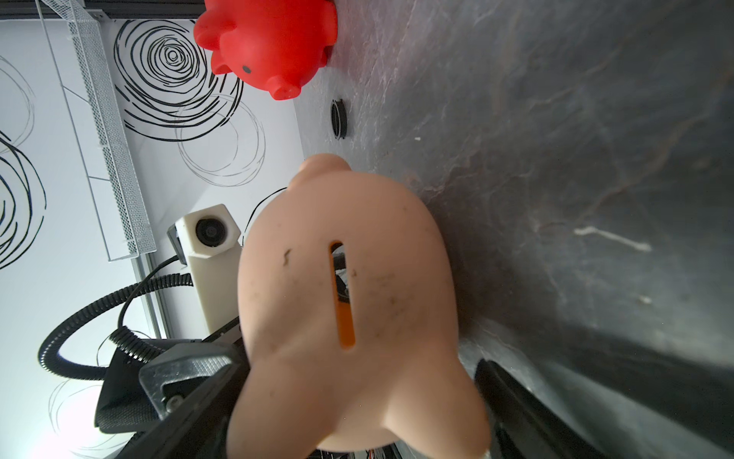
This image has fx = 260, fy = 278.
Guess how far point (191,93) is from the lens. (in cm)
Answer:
The camera is 59.2 centimetres from point (191,93).
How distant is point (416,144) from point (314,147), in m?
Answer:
Best guess: 0.341 metres.
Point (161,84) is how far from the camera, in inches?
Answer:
Around 22.6 inches.
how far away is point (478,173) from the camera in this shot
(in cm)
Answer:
Estimated at 10.1 centimetres.
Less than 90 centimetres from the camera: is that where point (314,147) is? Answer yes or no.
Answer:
yes
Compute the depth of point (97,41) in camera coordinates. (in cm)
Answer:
Point (97,41) sits about 50.6 centimetres away.
